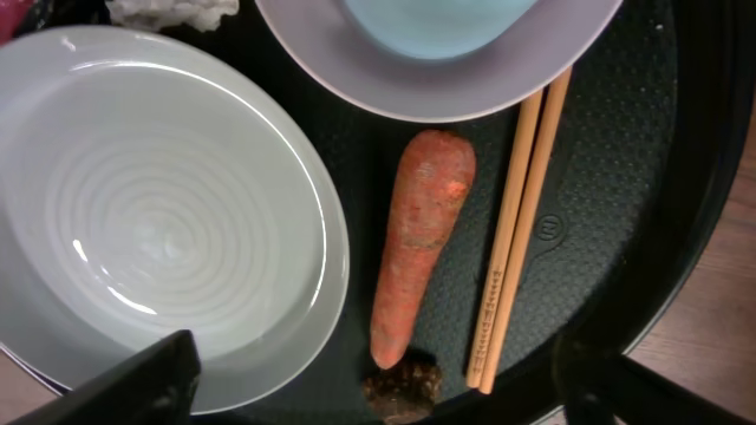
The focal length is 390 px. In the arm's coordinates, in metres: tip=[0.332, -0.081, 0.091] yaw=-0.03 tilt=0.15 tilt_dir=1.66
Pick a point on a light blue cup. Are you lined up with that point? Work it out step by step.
Light blue cup: at (431, 30)
Spot straight below the gripper: (381, 223)
Error right in the picture ≈ 0.018 m
Error up in the picture ≈ 0.086 m
Picture right, in the arm's axes = (cos(yaw), sin(yaw)) = (cos(-0.03), sin(-0.03)) = (1.000, -0.030)
Picture up, in the arm's axes = (-sin(yaw), cos(yaw)) = (0.030, 1.000)
Move = error right · picture right + error up · picture up = 0.018 · (1.000, -0.030) + 0.086 · (0.030, 1.000) = (0.021, 0.085) m
Goal = tip + move = (0.332, -0.081) + (0.021, 0.085) = (0.353, 0.004) m
Distance to move = √(0.021² + 0.085²) = 0.088 m
Lined up (within 0.02 m)? 0.088 ≥ 0.02, so no
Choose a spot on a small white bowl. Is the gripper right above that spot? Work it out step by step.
Small white bowl: at (410, 90)
Spot straight below the gripper: (381, 223)
Error right in the picture ≈ 0.010 m
Error up in the picture ≈ 0.062 m
Picture right, in the arm's axes = (cos(yaw), sin(yaw)) = (cos(-0.03), sin(-0.03)) = (1.000, -0.030)
Picture up, in the arm's axes = (-sin(yaw), cos(yaw)) = (0.030, 1.000)
Move = error right · picture right + error up · picture up = 0.010 · (1.000, -0.030) + 0.062 · (0.030, 1.000) = (0.012, 0.062) m
Goal = tip + move = (0.332, -0.081) + (0.012, 0.062) = (0.344, -0.019) m
Distance to move = √(0.012² + 0.062²) = 0.063 m
Lined up (within 0.02 m)? 0.063 ≥ 0.02, so no
